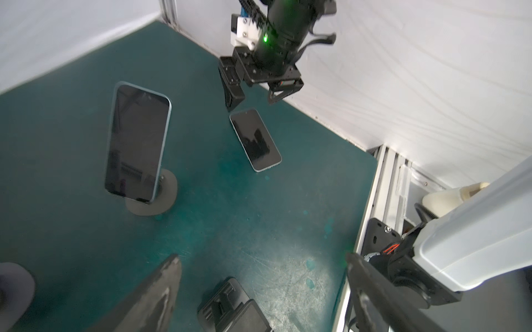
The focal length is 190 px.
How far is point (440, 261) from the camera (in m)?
0.23
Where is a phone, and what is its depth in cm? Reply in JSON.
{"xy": [141, 107], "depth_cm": 24.1}
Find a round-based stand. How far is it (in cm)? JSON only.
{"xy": [167, 194], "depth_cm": 33.3}
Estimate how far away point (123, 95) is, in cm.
23.7
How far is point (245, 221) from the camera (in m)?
0.34
